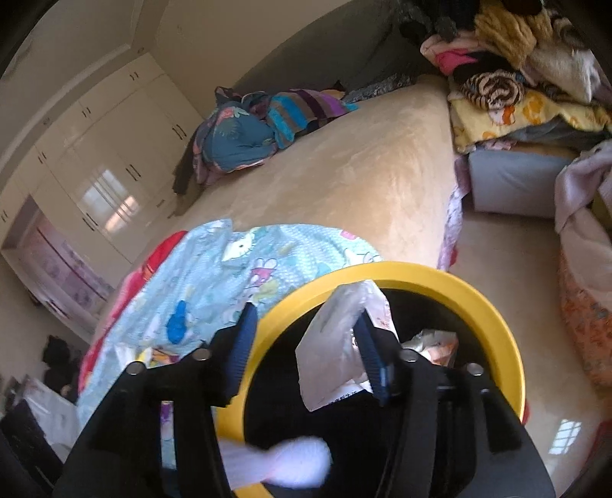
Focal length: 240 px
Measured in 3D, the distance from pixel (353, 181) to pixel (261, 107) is 108 centimeters.
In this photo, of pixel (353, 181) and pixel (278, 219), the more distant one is pixel (278, 219).
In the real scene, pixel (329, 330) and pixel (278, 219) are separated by 40 centimeters, point to point.
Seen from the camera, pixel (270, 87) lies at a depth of 150 centimeters.
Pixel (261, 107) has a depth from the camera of 118 centimeters.
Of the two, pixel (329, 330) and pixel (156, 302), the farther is pixel (156, 302).
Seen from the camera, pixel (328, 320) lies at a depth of 14 centimeters.
